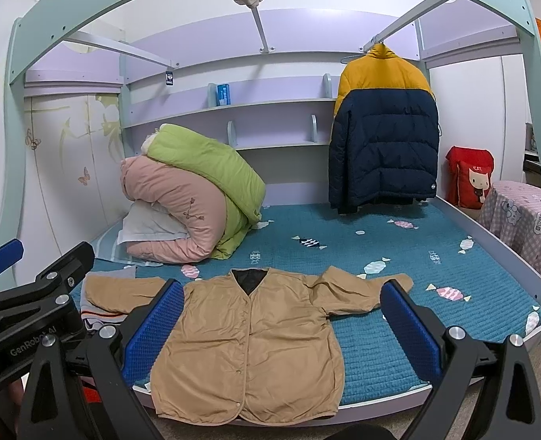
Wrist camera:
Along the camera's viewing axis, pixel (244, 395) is 17.1 inches out.
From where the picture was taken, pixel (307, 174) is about 56.9 inches away.
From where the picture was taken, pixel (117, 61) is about 42.5 inches away.
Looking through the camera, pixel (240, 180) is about 42.5 inches away.
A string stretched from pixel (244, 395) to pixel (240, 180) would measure 33.8 inches.
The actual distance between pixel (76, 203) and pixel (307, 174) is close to 52.3 inches.
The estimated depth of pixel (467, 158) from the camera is 47.6 inches.
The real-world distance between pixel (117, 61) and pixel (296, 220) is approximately 60.4 inches.
